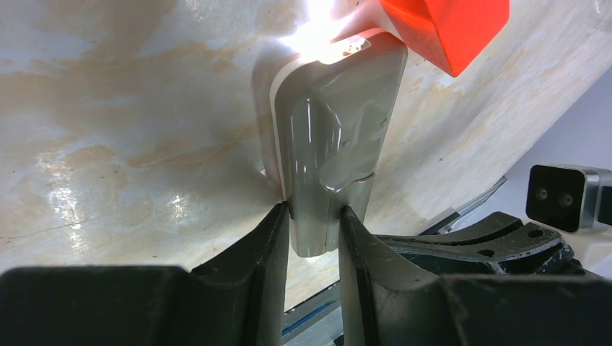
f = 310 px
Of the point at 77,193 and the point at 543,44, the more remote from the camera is the point at 543,44.
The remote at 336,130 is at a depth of 10.2 cm.
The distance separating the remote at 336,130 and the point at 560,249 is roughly 16.1 cm.
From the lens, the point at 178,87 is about 7.9 cm away.
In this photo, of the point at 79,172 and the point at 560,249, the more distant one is the point at 560,249.
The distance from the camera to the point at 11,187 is 7.1 cm.
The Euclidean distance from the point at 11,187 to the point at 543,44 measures 29.4 cm.
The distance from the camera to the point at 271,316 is 8.6 cm.
